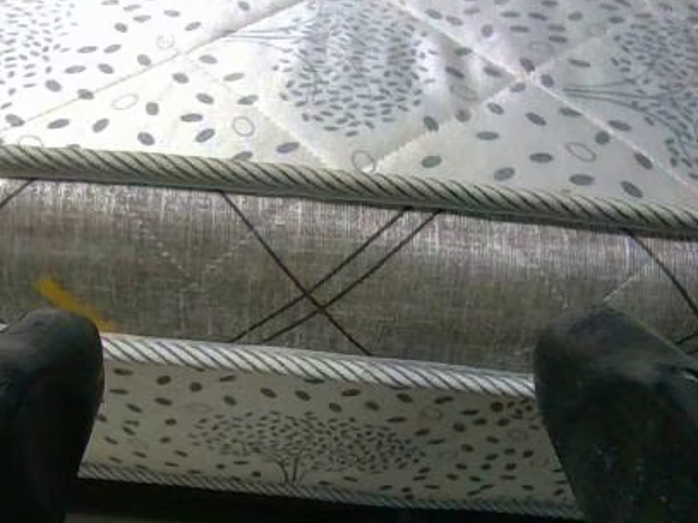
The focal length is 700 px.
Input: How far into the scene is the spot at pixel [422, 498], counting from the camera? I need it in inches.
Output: approx. 15.0 inches
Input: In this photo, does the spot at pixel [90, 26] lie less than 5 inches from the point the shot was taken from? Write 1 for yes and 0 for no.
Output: 0
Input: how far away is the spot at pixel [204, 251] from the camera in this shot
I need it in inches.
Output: approx. 9.9 inches
